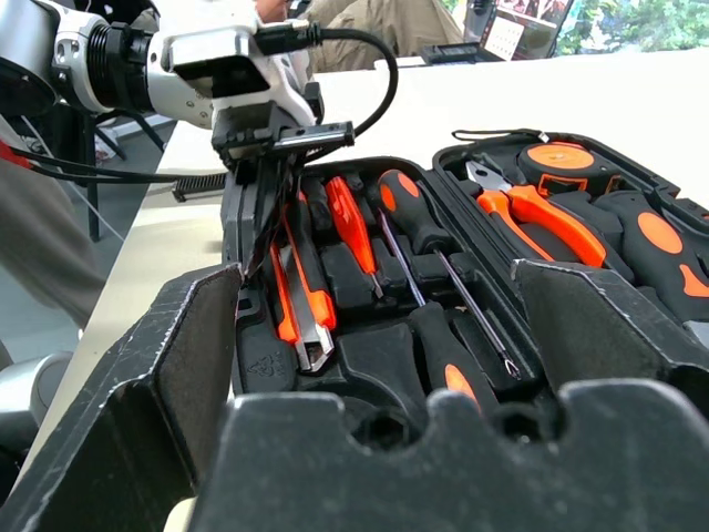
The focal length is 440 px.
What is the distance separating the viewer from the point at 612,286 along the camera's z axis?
2.80 inches

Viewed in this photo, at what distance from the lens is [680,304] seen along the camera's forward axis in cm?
21.2

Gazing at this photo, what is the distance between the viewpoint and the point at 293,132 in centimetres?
23.6

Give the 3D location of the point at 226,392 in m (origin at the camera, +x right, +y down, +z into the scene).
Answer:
(-0.024, 0.024, 0.082)

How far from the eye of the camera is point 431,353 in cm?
20.0

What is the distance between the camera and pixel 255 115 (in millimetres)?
229

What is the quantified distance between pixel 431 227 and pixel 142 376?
22.5 cm

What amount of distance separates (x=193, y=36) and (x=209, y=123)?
0.123m

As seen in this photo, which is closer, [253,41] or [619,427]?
[619,427]

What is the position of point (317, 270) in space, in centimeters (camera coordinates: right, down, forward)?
(-1.9, 0.4, 24.1)

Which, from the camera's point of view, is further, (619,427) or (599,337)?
(599,337)

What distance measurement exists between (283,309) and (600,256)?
173 mm

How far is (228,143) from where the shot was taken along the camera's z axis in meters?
0.225

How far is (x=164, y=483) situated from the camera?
63mm

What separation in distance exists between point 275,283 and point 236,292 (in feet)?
0.477

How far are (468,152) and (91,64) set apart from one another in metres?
0.269

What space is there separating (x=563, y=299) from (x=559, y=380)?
0.053ft

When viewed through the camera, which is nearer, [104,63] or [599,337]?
[599,337]

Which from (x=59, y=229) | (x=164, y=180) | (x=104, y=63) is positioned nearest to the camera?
(x=104, y=63)

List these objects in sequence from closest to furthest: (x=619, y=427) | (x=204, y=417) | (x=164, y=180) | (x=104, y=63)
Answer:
(x=619, y=427)
(x=204, y=417)
(x=104, y=63)
(x=164, y=180)

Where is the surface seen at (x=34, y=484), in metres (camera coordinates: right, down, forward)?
(-0.037, 0.026, 0.049)

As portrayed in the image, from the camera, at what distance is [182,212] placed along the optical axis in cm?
37.0

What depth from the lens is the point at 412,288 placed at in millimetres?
236
